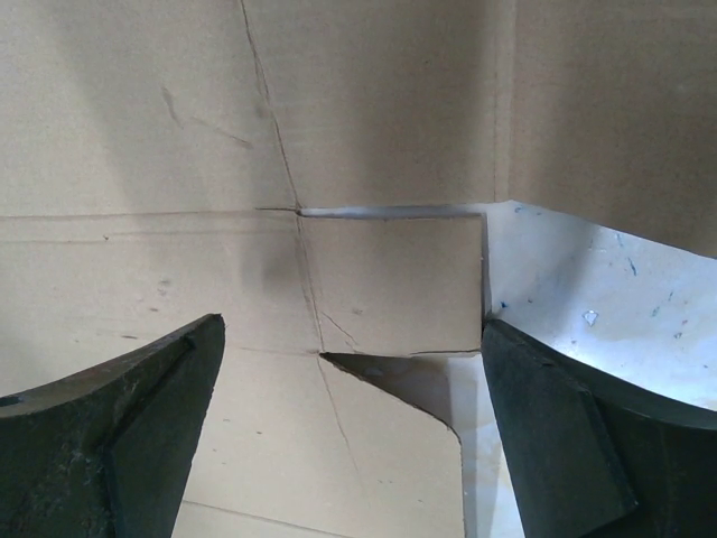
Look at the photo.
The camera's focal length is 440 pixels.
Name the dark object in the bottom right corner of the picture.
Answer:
It is one of the gripper's fingers.
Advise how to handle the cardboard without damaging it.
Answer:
Grip it gently by a flat edge and avoid bending it further along its creases.
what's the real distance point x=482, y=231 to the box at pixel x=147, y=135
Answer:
0.113 meters.
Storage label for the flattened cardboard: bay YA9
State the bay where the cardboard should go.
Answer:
The cardboard should go in bay YA9.
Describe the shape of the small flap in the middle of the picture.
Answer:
It is roughly rectangular, with fairly straight edges.
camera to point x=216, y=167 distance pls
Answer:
0.144 meters.
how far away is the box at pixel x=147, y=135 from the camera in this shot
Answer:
0.144 meters.
